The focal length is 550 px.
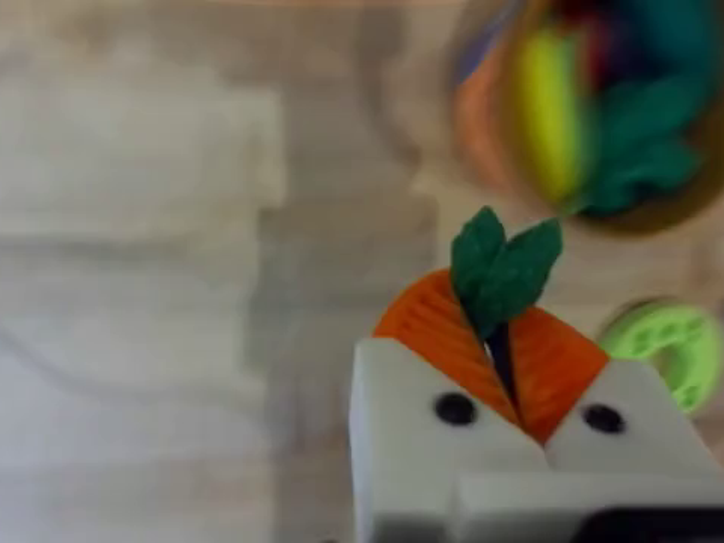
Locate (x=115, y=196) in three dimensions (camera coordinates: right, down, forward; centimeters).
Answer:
(-14.0, -4.2, 30.6)

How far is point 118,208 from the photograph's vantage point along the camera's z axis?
308 millimetres

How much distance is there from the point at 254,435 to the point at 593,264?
0.257 metres

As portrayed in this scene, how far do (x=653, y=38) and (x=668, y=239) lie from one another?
16.9 centimetres

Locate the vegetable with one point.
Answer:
(504, 272)

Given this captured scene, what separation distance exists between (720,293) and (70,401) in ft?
1.486

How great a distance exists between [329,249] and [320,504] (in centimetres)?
18.0

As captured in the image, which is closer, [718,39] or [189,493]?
[718,39]

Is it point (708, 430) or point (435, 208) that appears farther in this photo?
point (708, 430)

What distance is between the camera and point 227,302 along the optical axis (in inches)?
13.17

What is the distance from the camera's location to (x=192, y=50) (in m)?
0.296

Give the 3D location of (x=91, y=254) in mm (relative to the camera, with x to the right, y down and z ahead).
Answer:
(-157, -10, 310)

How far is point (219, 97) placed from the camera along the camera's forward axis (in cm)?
30.5

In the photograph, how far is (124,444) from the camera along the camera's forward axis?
34.0cm

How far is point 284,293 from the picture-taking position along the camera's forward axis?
0.341m

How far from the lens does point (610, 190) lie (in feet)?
0.945

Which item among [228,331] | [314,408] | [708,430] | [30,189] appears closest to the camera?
[30,189]

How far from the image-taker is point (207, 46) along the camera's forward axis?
0.297 m
